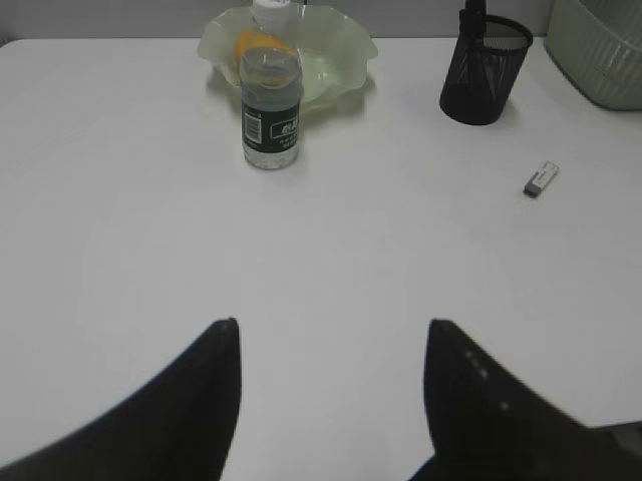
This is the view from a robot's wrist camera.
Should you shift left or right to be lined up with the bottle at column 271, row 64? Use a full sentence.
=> From the hand's current position, the bottle at column 271, row 64 is to the left.
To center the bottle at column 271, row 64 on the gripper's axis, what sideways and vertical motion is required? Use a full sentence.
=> To line the gripper up with the bottle at column 271, row 64 in its own frame, it should move 2.0 inches to the left and 1.9 inches up.
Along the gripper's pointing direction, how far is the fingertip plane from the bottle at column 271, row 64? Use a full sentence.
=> Only counting the approach direction, the bottle at column 271, row 64 is forward of the fingertip plane by 14.7 inches.
